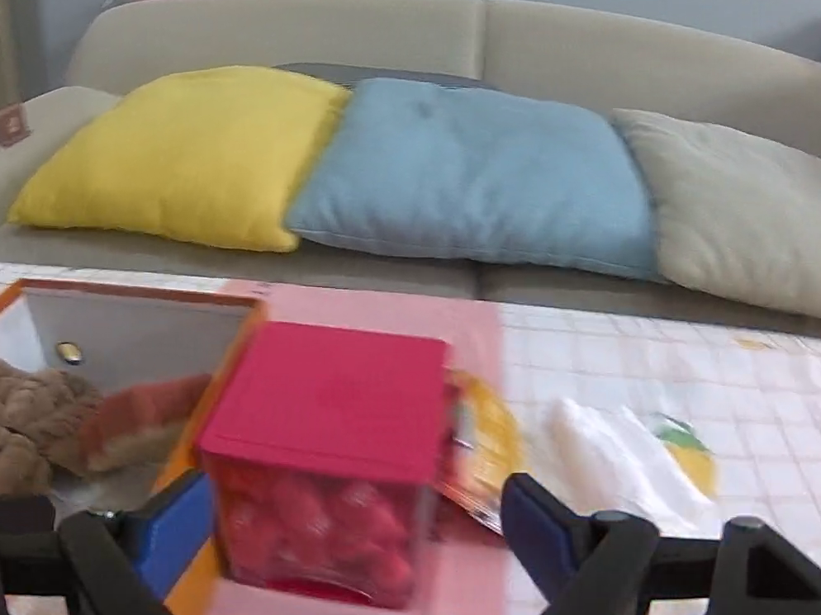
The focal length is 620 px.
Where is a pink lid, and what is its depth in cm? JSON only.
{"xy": [315, 399], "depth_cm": 32.3}
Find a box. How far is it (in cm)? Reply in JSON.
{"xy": [320, 444], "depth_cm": 29.7}
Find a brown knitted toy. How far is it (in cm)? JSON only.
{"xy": [45, 407], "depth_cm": 40.1}
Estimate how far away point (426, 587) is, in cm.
35.5
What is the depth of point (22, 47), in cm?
248.4
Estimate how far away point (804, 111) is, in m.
1.07
